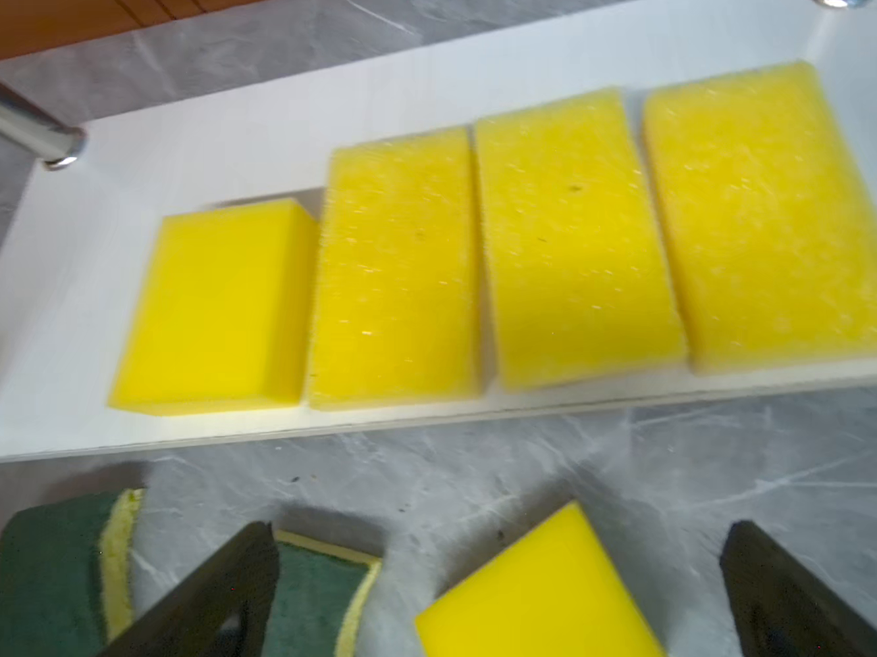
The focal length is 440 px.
Should the photographer's focus distance for the chrome post near (30, 133) be set farther or nearer compared with that for the coarse yellow rectangular foam sponge near (575, 253)? -> farther
Which direction, as seen by the camera, would carry the coarse yellow rectangular foam sponge near (575, 253) toward the chrome post near (30, 133) rather than away from it: left or right? -> left
Should a gripper that must stay clear of the chrome post near (30, 133) avoid moving left from the coarse yellow rectangular foam sponge near (575, 253), as seen by the camera? -> yes
If a level laser beam moves downward across the image from its top, which of the coarse yellow rectangular foam sponge near (575, 253) or the chrome post near (30, 133) does it cross first? -> the chrome post
